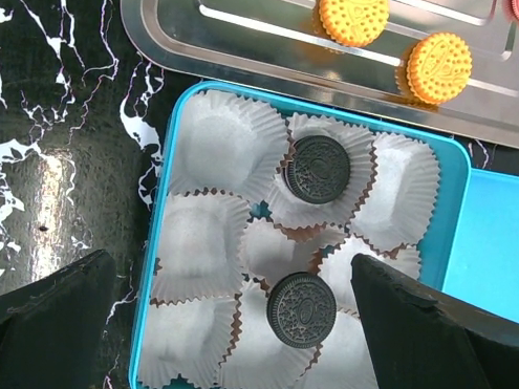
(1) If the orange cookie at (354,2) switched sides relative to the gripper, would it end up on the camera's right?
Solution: No.
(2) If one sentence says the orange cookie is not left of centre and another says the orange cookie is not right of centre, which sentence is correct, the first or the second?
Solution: The first.
